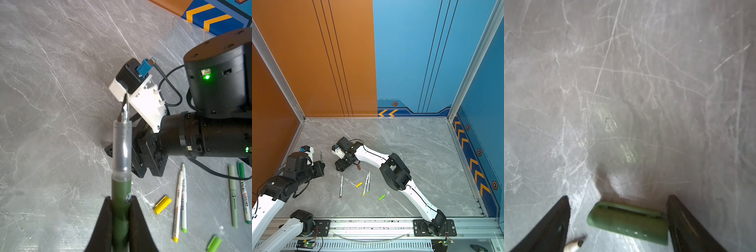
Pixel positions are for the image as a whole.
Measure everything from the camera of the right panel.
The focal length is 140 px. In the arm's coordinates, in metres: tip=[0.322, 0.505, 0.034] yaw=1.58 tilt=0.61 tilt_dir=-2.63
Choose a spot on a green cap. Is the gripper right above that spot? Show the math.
Green cap: at (628, 224)
Going straight down, the gripper lands at: (622, 193)
Offset right in the picture ≈ 0.008 m
Offset up in the picture ≈ -0.014 m
Picture right, in the arm's axes = (cos(yaw), sin(yaw)) = (cos(1.58), sin(1.58)) = (-0.009, 1.000)
Picture up, in the arm's axes = (-sin(yaw), cos(yaw)) = (-1.000, -0.009)
Move = offset right × picture right + offset up × picture up = 0.008 × (-0.009, 1.000) + (-0.014) × (-1.000, -0.009) = (0.014, 0.008) m
Target = tip + move = (0.322, 0.505) + (0.014, 0.008) = (0.336, 0.513) m
Distance to move = √(0.014² + 0.008²) = 0.016 m
Lined up (within 0.02 m)? 0.016 < 0.02, so yes
